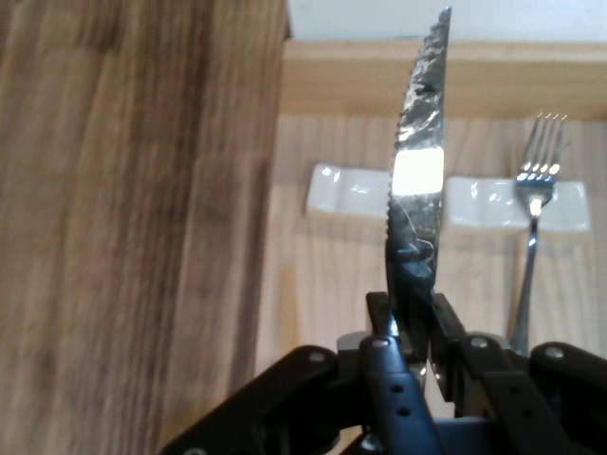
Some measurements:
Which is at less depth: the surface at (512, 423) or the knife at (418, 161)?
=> the surface at (512, 423)
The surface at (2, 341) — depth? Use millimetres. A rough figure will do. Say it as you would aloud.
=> three hundred fifty-seven millimetres
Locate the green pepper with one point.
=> not in this picture
